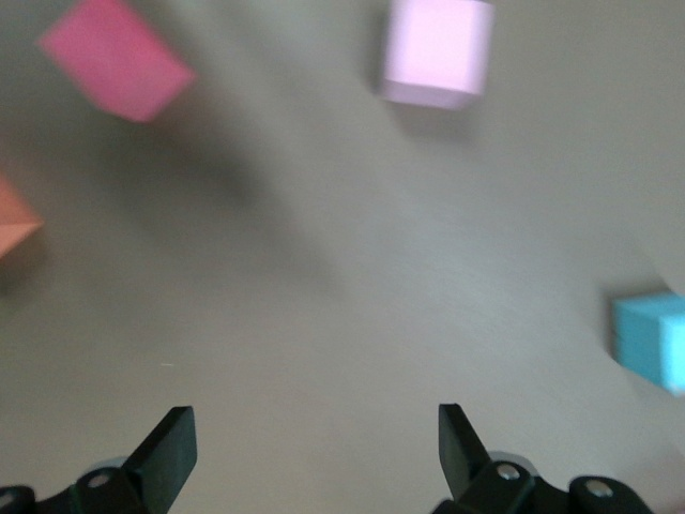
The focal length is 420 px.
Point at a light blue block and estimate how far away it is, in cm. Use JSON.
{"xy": [648, 321], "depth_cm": 34.8}
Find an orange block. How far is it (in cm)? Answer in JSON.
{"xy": [19, 222], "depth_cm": 34.1}
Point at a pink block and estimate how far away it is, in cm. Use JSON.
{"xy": [122, 66], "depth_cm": 28.9}
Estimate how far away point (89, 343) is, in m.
0.376
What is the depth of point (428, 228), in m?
0.372
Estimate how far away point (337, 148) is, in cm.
36.1
